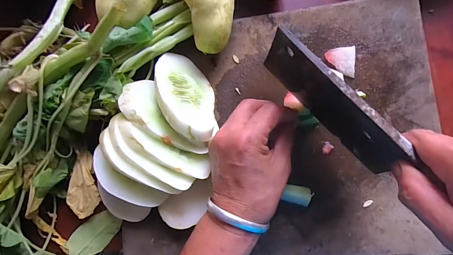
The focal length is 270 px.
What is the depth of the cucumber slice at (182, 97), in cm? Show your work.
Opposite edges: (180, 54), (189, 139)
Real size ~ 9.1 cm
Apparent size = sqrt((189 - 180)**2 + (139 - 54)**2) = 85 px
Depth = focal length * real size / apparent size = 270 * 9.1 / 85 = 28.9 cm
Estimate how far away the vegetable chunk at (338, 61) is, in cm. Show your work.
Opposite edges: (352, 45), (352, 78)
Real size ~ 3.6 cm
Apparent size = 78 - 45 = 33 px
Depth = focal length * real size / apparent size = 270 * 3.6 / 33 = 29.5 cm
